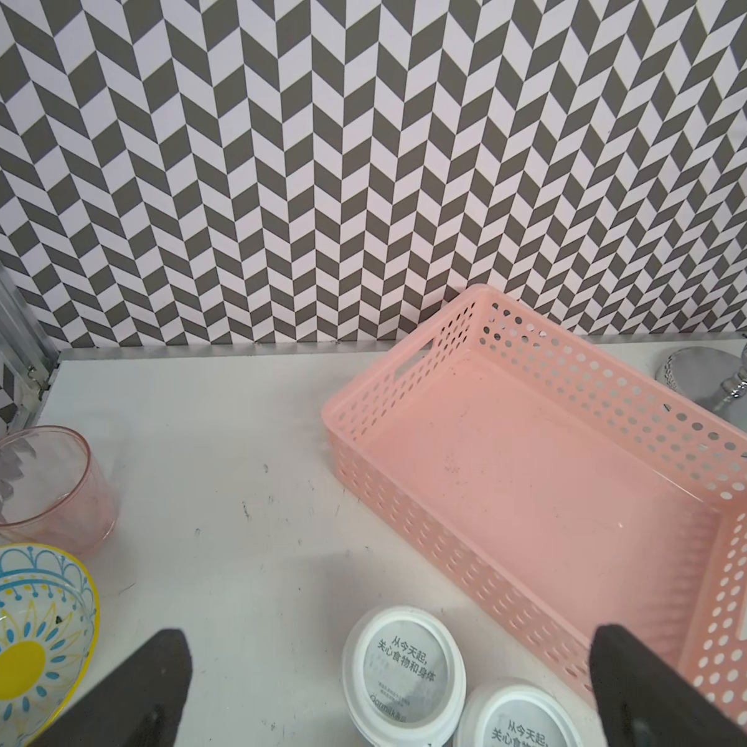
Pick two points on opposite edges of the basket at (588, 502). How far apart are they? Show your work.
Physical size ≈ 25.8 cm
Opposite edges: (515, 636), (662, 386)
Apparent size = √((662 − 515)² + (636 − 386)²) = 290 px
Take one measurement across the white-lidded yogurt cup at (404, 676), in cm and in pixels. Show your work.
Physical size ≈ 6.8 cm
Opposite edges: (342, 676), (465, 676)
Apparent size = 465 − 342 = 123 px
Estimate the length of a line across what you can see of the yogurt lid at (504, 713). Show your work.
Physical size ≈ 5.8 cm
Opposite edges: (463, 713), (567, 713)
Apparent size = 567 − 463 = 104 px
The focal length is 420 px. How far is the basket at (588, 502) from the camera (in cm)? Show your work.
Depth = focal length × physical size / apparent size = 420 × 25.8 / 290 = 37.4 cm
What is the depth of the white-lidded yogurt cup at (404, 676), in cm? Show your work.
Depth = focal length × physical size / apparent size = 420 × 6.8 / 123 = 23.2 cm
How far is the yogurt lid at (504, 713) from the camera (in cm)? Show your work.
Depth = focal length × physical size / apparent size = 420 × 5.8 / 104 = 23.4 cm
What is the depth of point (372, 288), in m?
0.475
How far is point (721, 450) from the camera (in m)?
0.389
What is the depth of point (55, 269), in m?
0.413
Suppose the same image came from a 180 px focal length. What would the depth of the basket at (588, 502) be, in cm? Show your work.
Depth = focal length × physical size / apparent size = 180 × 25.8 / 290 = 16.0 cm
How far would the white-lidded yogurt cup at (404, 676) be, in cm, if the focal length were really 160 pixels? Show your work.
Depth = focal length × physical size / apparent size = 160 × 6.8 / 123 = 8.8 cm
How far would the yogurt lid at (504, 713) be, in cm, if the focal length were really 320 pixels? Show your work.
Depth = focal length × physical size / apparent size = 320 × 5.8 / 104 = 17.8 cm
